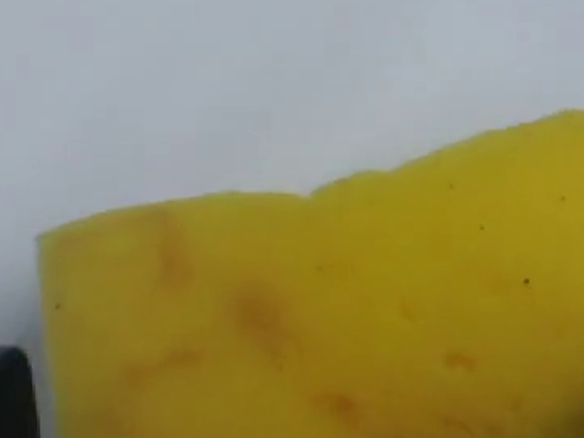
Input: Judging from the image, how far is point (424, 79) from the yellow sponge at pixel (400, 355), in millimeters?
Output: 99 mm
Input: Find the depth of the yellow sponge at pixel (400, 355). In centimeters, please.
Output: 12.7 cm
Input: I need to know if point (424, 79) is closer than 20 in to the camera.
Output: yes
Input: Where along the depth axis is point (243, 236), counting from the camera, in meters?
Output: 0.135 m
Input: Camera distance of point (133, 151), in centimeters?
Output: 20.6 cm
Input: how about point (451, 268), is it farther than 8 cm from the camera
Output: yes
